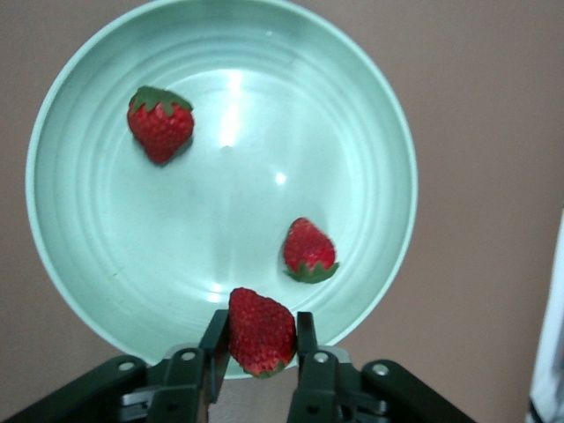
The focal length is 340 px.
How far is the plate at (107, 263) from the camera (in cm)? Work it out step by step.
Physical span: about 19.7 cm
Edge pixels: (25, 195), (414, 154)
Span in pixels = sqrt((414 - 25)^2 + (195 - 154)^2) = 391 px
Distance from the camera = focal length * physical span / span in pixels = 340 * 19.7 / 391 = 17.1 cm
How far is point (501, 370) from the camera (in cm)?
25.6
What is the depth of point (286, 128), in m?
0.202
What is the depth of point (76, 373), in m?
0.191
